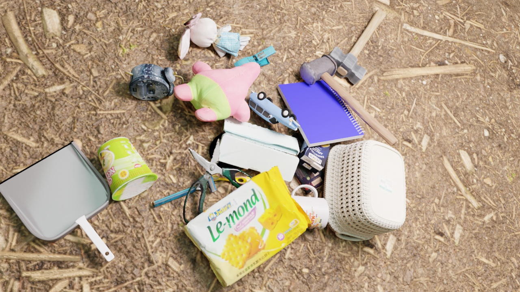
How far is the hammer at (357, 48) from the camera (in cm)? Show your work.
Opposite edges: (381, 9), (347, 86)
Real size across the view: about 26.4 cm
Size in pixels = sqrt((381 - 347)^2 + (86 - 9)^2) = 84 px
Focal length: about 370 px
Distance from the camera = focal length * real size / size in pixels = 370 * 26.4 / 84 = 116.3 cm
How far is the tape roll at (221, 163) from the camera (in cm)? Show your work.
Opposite edges: (222, 132), (237, 168)
Real size across the view: about 9.5 cm
Size in pixels = sqrt((237 - 222)^2 + (168 - 132)^2) = 39 px
Distance from the camera = focal length * real size / size in pixels = 370 * 9.5 / 39 = 90.1 cm
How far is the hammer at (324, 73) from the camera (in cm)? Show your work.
Opposite edges: (300, 67), (397, 140)
Real size across the view: about 32.4 cm
Size in pixels = sqrt((397 - 300)^2 + (140 - 67)^2) = 121 px
Distance from the camera = focal length * real size / size in pixels = 370 * 32.4 / 121 = 99.1 cm
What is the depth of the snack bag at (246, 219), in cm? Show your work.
Opposite edges: (198, 248), (288, 187)
Real size across the view: about 23.6 cm
Size in pixels = sqrt((288 - 198)^2 + (248 - 187)^2) = 109 px
Distance from the camera = focal length * real size / size in pixels = 370 * 23.6 / 109 = 80.1 cm
